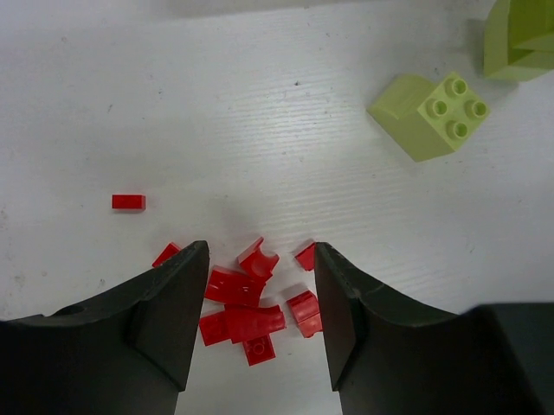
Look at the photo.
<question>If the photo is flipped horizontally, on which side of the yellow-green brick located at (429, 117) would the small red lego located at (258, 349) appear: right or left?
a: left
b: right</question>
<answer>b</answer>
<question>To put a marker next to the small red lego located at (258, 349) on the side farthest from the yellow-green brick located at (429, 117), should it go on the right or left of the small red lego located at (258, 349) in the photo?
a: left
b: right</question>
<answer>a</answer>
